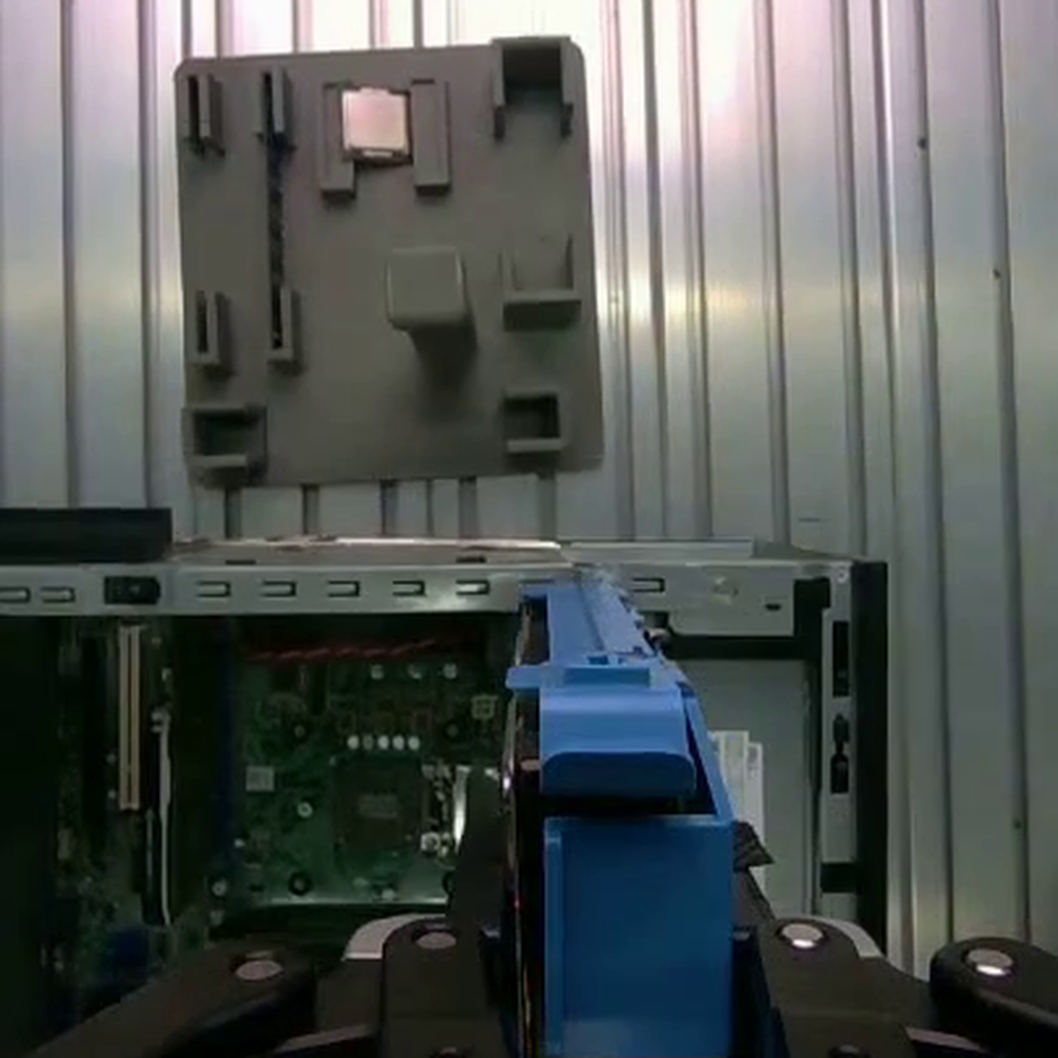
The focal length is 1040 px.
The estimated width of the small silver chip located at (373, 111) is 3 centimeters.
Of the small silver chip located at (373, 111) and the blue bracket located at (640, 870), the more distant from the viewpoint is the small silver chip.
